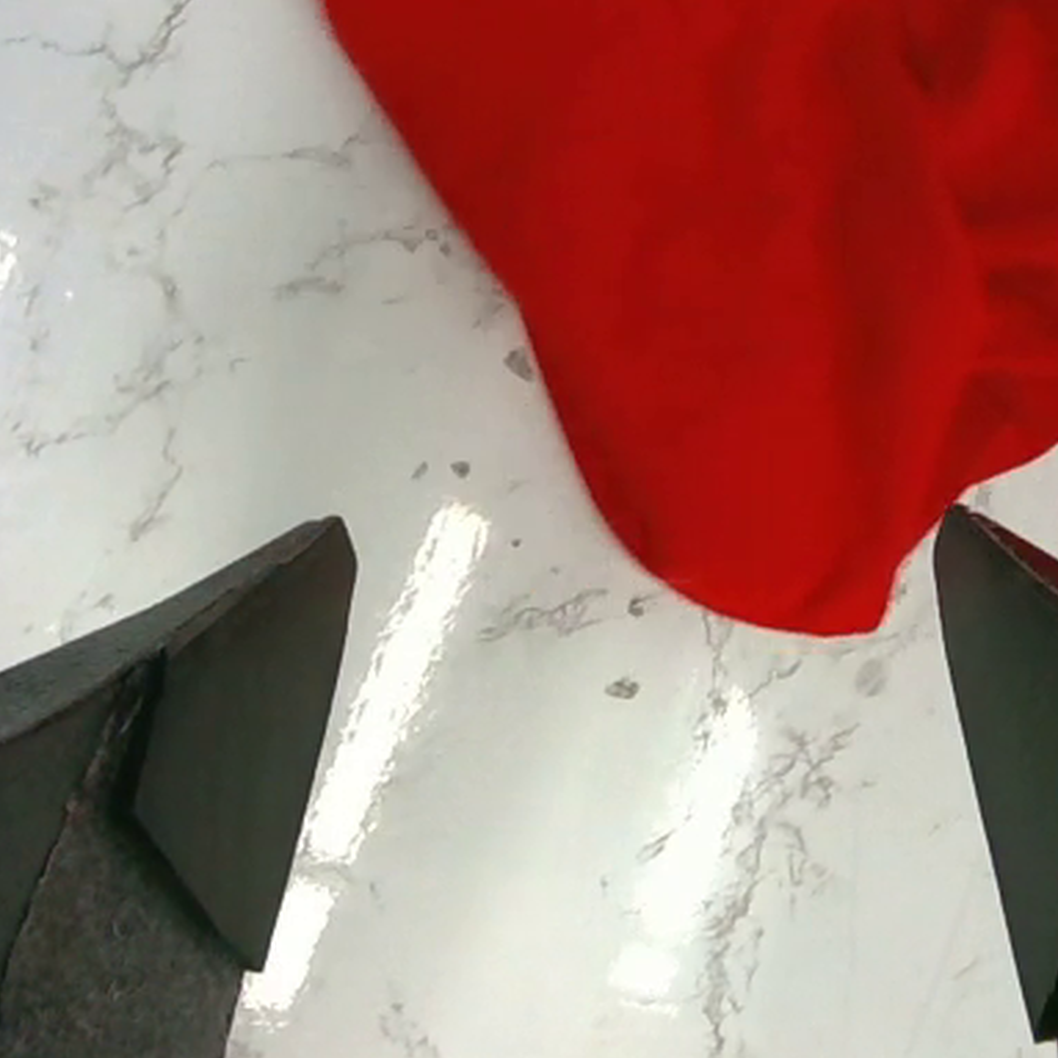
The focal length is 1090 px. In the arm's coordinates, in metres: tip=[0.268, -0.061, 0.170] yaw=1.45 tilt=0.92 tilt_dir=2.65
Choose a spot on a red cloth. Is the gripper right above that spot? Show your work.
Red cloth: at (841, 191)
Where the gripper would land: (389, 458)
Gap right in the picture ≈ 0.130 m
Gap up in the picture ≈ 0.077 m
Picture right, in the arm's axes = (cos(yaw), sin(yaw)) = (cos(1.45), sin(1.45)) = (0.121, 0.993)
Picture up, in the arm's axes = (-sin(yaw), cos(yaw)) = (-0.993, 0.121)
Move = gap right × picture right + gap up × picture up = 0.130 × (0.121, 0.993) + 0.077 × (-0.993, 0.121) = (-0.061, 0.138) m
New position = tip + move = (0.268, -0.061) + (-0.061, 0.138) = (0.207, 0.077) m
Distance to move = √((-0.061)² + 0.138²) = 0.151 m
Lined up (within 0.02 m)? 0.151 ≥ 0.02, so no
